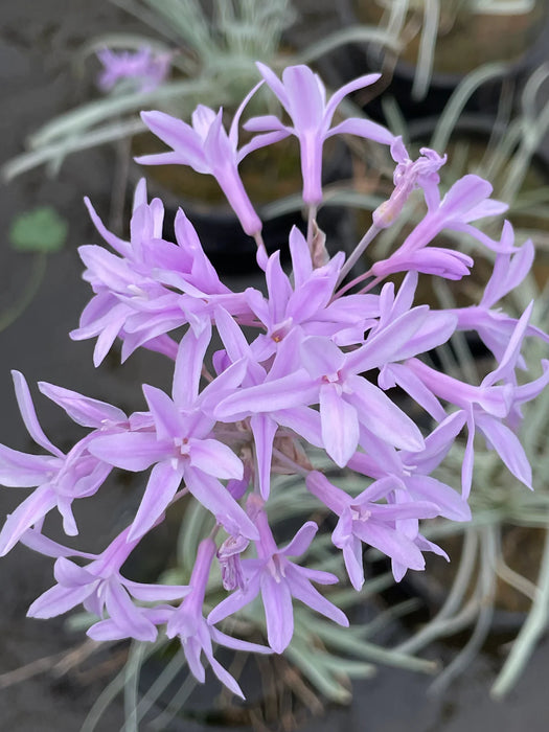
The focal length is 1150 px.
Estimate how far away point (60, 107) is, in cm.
74.3
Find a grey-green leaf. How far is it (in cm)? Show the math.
Pixel: (39, 231)
Edges: (9, 235), (68, 227)
Size in pixels = sqrt((68 - 9)^2 + (235 - 227)^2) = 60 px
True size: about 3.6 cm
Distance from the camera = focal length * true size / size in pixels = 1150 * 3.6 / 60 = 69.0 cm
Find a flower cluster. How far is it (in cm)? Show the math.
Pixel: (133, 68)
Edges: (101, 69), (168, 68)
Size in pixels = sqrt((168 - 101)^2 + (69 - 68)^2) = 67 px
True size: about 3.9 cm
Distance from the camera = focal length * true size / size in pixels = 1150 * 3.9 / 67 = 66.9 cm
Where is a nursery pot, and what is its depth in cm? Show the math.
Pixel: (261, 189)
Edges: (153, 193), (347, 177)
Size in pixels = sqrt((347 - 153)^2 + (193 - 177)^2) = 195 px
True size: about 11.2 cm
Distance from the camera = focal length * true size / size in pixels = 1150 * 11.2 / 195 = 66.1 cm
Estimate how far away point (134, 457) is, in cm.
38.8
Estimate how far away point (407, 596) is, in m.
0.60
